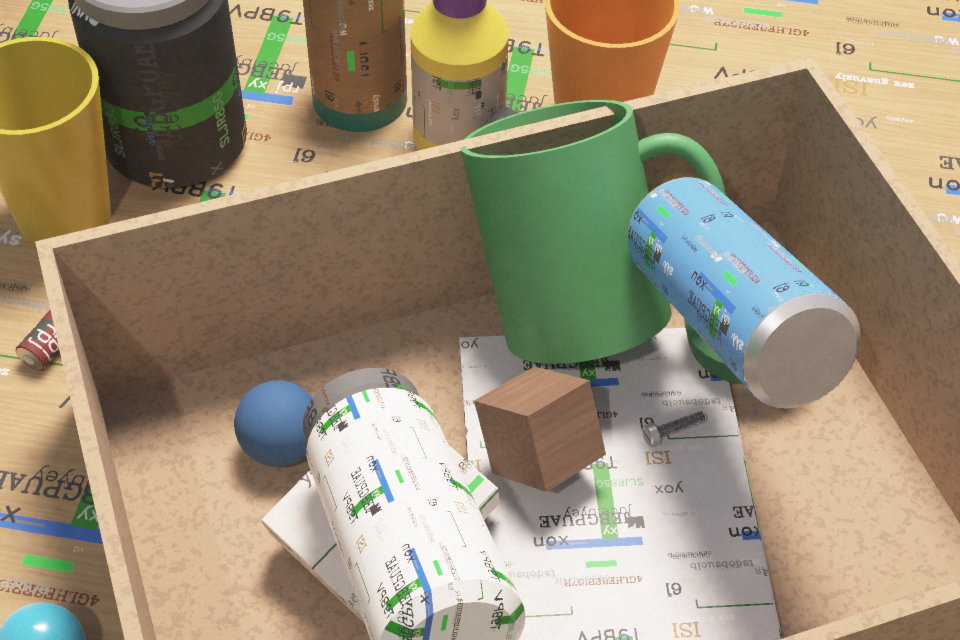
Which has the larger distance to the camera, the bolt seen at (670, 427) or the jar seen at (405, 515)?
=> The bolt
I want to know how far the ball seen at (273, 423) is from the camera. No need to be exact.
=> 74 centimeters
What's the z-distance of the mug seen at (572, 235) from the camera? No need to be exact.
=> 72 centimeters
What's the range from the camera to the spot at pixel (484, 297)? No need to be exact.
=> 84 centimeters
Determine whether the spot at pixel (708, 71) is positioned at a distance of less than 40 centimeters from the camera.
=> No
